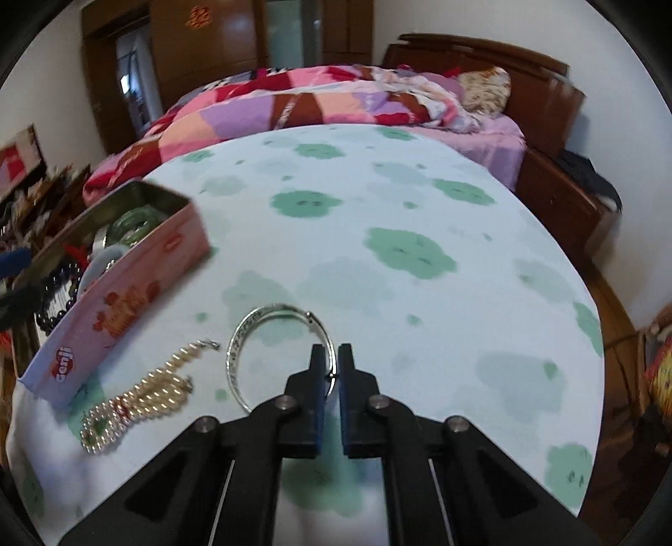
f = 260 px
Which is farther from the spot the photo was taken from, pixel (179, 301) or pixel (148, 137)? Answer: pixel (148, 137)
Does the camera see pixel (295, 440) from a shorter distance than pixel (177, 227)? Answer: yes
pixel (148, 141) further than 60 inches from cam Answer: no
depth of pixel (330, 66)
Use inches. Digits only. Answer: 36.6
